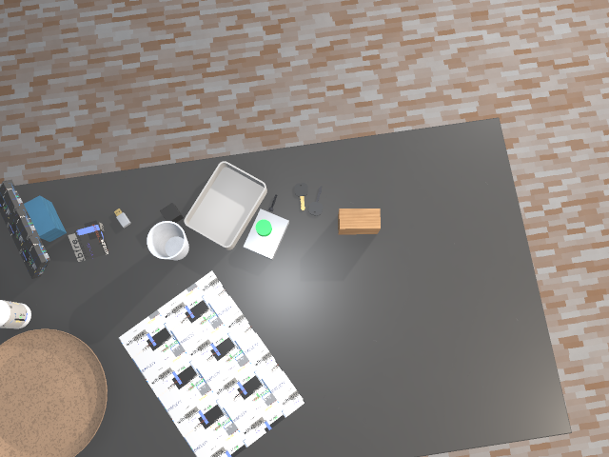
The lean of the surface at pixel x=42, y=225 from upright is 90°.
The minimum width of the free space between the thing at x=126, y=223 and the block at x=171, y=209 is 0.064 m.
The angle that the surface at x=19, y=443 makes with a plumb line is 90°.
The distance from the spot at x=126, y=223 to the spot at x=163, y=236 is 0.086 m.
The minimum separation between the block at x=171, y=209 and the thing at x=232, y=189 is 0.011 m.
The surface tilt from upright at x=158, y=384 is 90°.
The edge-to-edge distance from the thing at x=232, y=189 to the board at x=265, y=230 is 0.008 m.
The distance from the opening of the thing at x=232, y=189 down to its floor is 0.026 m.
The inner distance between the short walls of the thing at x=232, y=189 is 0.138 m.
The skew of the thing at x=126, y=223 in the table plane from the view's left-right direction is 54°.
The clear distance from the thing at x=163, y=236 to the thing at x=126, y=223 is 0.076 m.
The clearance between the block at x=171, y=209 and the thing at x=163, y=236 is 0.016 m.
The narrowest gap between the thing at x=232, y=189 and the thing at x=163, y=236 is 0.016 m.
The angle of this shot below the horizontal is 78°.
